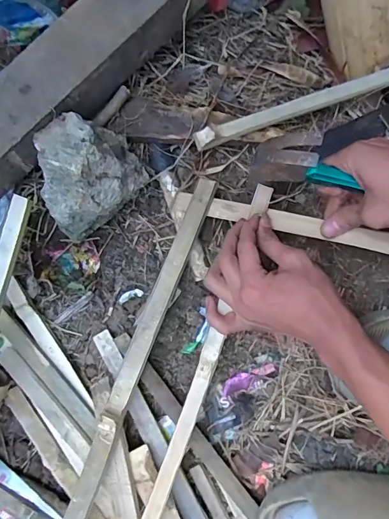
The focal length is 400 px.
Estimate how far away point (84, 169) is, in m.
0.362
